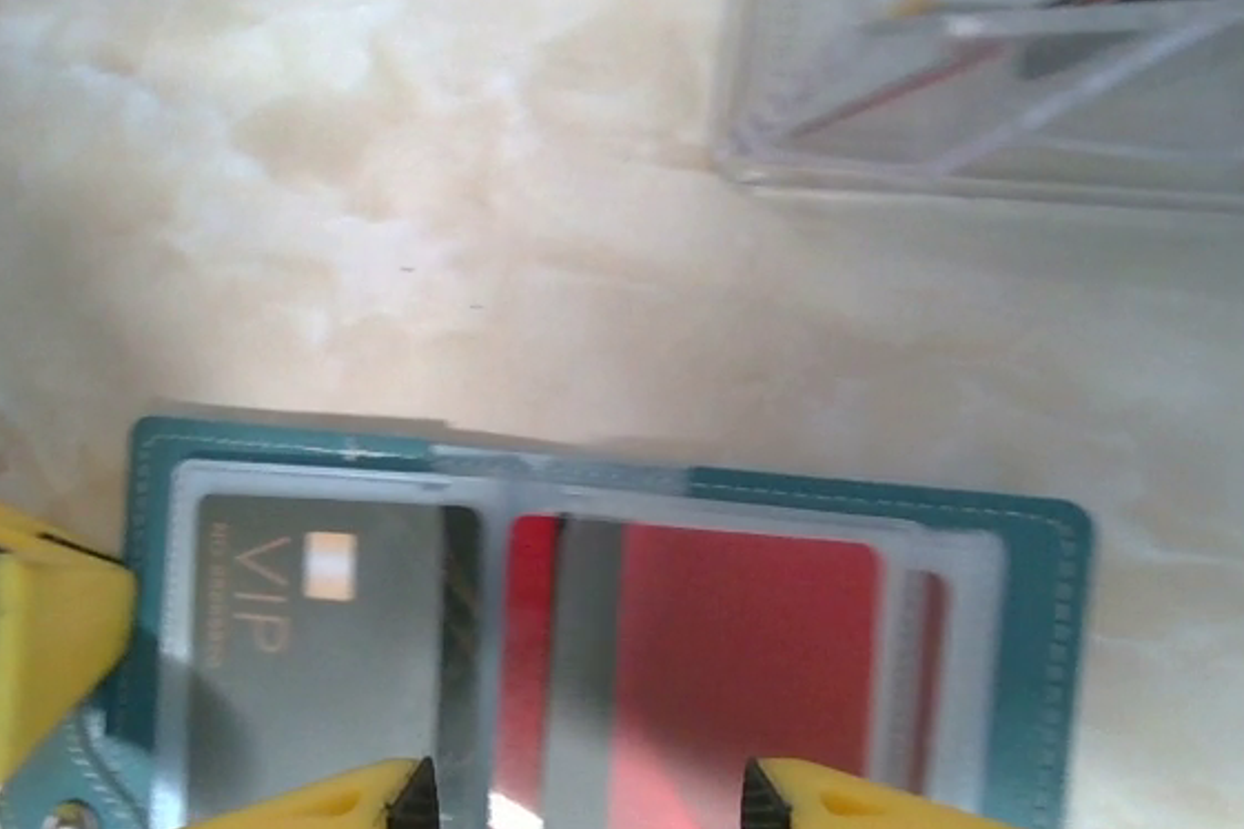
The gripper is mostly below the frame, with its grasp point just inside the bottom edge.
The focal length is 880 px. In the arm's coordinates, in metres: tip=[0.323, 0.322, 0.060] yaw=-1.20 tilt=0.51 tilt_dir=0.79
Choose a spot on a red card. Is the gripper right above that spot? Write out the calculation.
Red card: at (763, 643)
Where the gripper would land: (646, 712)
Offset right in the picture ≈ 0.018 m
Offset up in the picture ≈ 0.010 m
Picture right, in the arm's axes = (cos(yaw), sin(yaw)) = (cos(-1.20), sin(-1.20)) = (0.362, -0.932)
Picture up, in the arm's axes = (-sin(yaw), cos(yaw)) = (0.932, 0.362)
Move = offset right · picture right + offset up · picture up = 0.018 · (0.362, -0.932) + 0.010 · (0.932, 0.362) = (0.016, -0.013) m
Target = tip + move = (0.323, 0.322) + (0.016, -0.013) = (0.339, 0.309) m
Length of the move = √(0.016² + (-0.013)²) = 0.021 m
Lined up (within 0.02 m)? 0.021 ≥ 0.02, so no
